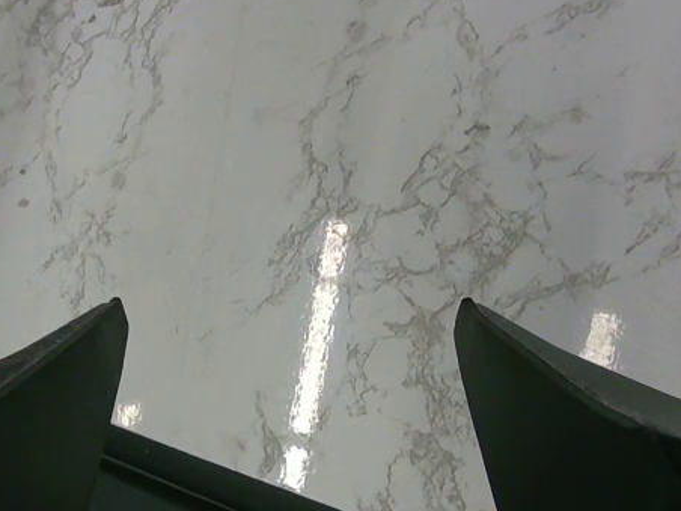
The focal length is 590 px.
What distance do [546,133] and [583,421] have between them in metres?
0.255

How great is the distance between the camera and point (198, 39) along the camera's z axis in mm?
386

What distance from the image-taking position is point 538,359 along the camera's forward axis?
0.106m

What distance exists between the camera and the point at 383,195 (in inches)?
13.49

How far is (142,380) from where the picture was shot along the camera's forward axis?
15.54 inches

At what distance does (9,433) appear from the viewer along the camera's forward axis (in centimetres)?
8.8

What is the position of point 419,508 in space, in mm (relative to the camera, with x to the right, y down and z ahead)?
(43, 140, 333)

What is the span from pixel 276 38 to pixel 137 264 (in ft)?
0.583

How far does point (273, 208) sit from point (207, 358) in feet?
0.348

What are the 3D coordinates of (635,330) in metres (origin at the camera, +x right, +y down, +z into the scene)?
(0.144, 0.037, 0.300)

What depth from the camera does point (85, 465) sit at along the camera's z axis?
0.119 meters

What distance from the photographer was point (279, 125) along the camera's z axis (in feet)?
1.199

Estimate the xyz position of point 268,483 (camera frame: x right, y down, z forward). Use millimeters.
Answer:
(-44, 140, 365)

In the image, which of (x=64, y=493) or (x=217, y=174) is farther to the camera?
(x=217, y=174)

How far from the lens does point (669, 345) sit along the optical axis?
0.295 m

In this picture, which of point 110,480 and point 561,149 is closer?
point 561,149

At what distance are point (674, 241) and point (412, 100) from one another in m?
0.152

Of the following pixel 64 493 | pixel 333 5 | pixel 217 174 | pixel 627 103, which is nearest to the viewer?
pixel 64 493

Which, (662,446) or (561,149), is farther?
(561,149)

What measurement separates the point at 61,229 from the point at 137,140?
92 mm

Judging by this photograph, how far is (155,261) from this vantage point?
1.290 feet

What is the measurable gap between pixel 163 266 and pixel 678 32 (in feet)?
1.059

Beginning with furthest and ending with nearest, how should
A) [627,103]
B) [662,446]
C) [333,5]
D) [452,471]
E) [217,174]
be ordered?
1. [217,174]
2. [333,5]
3. [452,471]
4. [627,103]
5. [662,446]
